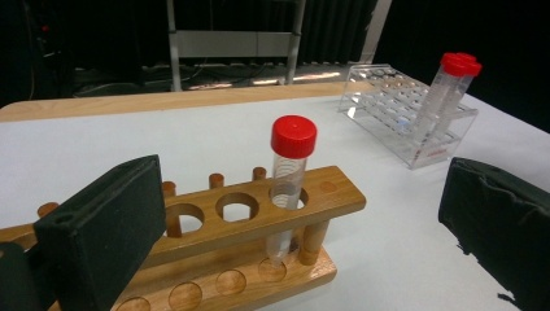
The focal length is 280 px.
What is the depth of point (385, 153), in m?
0.368
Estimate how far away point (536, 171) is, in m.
0.379
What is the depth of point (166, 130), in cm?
34.9
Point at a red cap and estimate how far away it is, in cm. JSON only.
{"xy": [295, 130], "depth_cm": 12.6}
